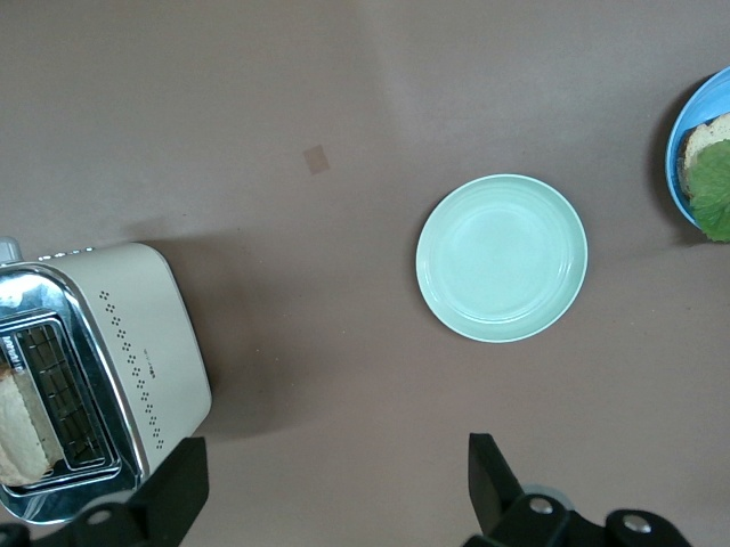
Counting pixel columns from the left edge, does the toaster come after the middle column?
No.

Sorting detections by x descending, would the toaster come after or before an object sitting exactly at the image centre?
After.

